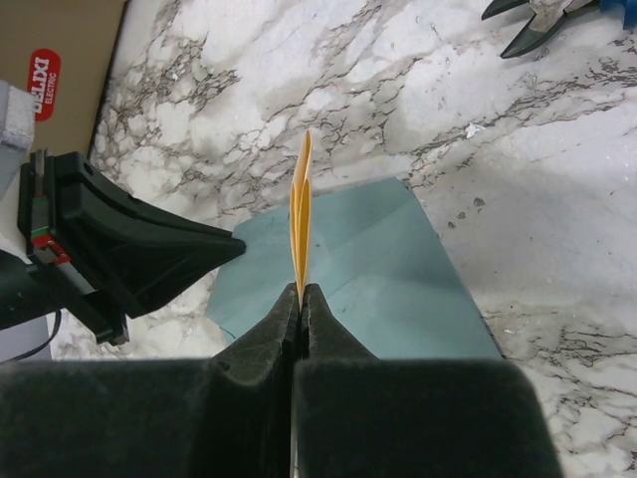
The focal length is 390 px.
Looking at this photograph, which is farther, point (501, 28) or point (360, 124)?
point (360, 124)

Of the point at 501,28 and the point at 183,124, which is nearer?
the point at 501,28

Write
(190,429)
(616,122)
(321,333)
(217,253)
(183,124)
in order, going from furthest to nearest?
(183,124)
(217,253)
(616,122)
(321,333)
(190,429)

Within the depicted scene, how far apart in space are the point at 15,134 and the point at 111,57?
0.347 metres

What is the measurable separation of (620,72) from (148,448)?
21.2 centimetres

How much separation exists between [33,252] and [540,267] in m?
0.239

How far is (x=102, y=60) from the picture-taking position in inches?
16.20

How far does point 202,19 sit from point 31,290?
0.829 ft

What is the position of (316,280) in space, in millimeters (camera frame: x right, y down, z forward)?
(-4, 27, 275)

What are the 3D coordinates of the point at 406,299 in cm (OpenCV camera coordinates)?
(5.1, 3.5, 23.6)

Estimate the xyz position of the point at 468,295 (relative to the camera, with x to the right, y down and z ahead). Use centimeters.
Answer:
(8.1, 2.9, 21.4)

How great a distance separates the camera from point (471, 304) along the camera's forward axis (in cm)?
21.3

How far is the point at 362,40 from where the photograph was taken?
0.774ft

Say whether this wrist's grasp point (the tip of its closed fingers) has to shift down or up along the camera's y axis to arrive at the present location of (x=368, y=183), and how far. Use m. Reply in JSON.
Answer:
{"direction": "up", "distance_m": 0.056}

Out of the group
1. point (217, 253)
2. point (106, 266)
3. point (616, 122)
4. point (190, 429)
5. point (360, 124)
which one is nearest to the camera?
point (190, 429)

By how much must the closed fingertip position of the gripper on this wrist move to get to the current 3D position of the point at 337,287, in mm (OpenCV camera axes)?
(17, 12, 118)

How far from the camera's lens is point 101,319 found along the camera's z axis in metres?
0.223

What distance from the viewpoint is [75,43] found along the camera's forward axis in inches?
14.99

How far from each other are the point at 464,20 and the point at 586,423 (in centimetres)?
20.9

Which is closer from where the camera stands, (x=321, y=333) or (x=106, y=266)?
(x=321, y=333)

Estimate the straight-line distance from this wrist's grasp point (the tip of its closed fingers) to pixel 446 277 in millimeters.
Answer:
104

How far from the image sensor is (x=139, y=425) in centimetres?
3.0

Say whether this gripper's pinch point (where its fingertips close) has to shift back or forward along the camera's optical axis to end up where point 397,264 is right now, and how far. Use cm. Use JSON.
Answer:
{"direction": "forward", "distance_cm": 8.8}

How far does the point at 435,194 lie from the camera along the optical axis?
0.720ft

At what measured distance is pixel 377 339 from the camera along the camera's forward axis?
0.251 m

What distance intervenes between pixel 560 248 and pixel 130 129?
0.418 meters

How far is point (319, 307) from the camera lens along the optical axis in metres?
0.116
